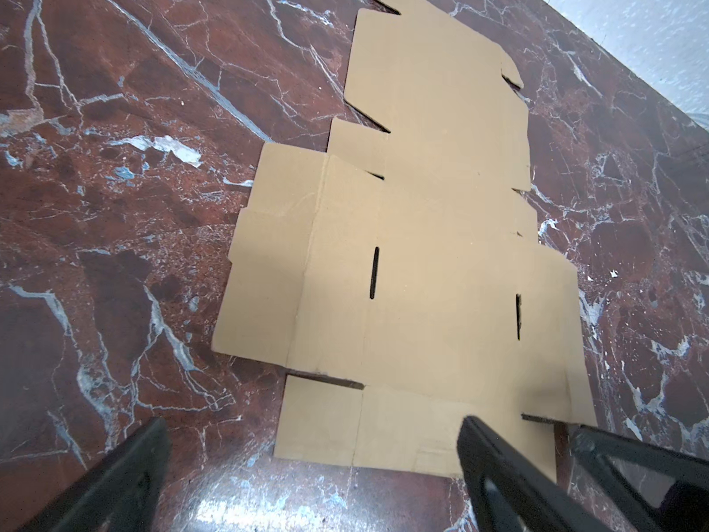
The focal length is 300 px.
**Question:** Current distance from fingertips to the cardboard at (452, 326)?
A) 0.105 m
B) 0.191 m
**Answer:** B

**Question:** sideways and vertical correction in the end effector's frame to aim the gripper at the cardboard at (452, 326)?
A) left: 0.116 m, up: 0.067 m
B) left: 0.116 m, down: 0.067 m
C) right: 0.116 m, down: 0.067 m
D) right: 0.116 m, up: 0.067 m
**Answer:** C

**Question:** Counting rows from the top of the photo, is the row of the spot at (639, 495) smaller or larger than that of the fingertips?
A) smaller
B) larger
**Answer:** B

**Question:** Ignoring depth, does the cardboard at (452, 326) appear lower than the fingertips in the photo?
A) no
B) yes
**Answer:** A

